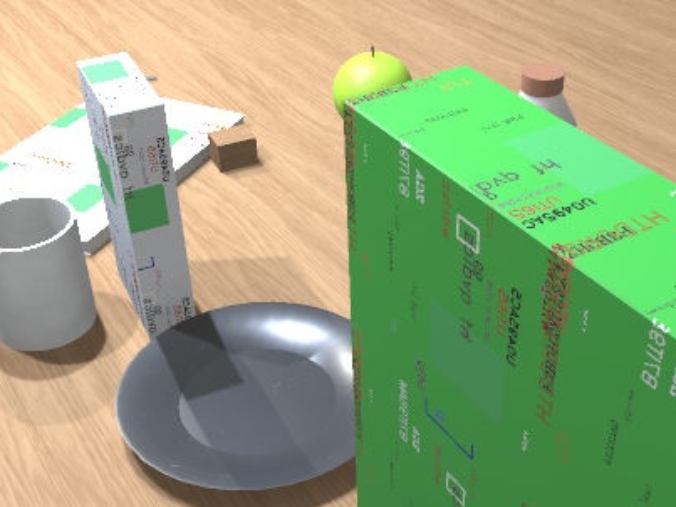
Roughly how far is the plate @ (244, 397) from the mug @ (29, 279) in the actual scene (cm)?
In the real scene, the plate @ (244, 397) and the mug @ (29, 279) are separated by 16.1 cm, point to point.
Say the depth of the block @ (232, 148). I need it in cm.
The block @ (232, 148) sits 87.7 cm from the camera.
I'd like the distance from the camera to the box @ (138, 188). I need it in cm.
From where the picture was taken, the box @ (138, 188) is about 63.0 cm away.
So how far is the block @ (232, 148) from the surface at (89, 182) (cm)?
The Euclidean distance from the block @ (232, 148) to the surface at (89, 182) measures 12.4 cm.
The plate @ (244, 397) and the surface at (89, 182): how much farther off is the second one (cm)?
With the plate @ (244, 397) set to zero depth, the surface at (89, 182) sits at 21.8 cm.
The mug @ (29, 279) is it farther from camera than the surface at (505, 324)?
Yes.
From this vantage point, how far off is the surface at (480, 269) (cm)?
Looking through the camera, the surface at (480, 269) is about 31.1 cm away.
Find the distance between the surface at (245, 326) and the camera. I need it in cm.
The range from the camera to the surface at (245, 326) is 68.5 cm.
